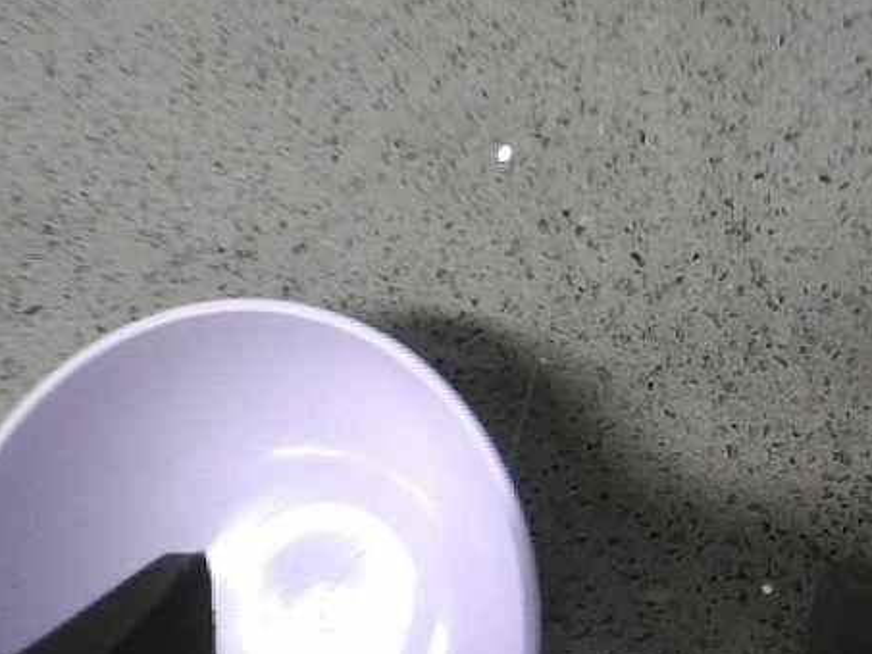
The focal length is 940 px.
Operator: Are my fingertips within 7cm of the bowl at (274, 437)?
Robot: no
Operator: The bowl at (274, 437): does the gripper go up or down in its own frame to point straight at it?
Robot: down
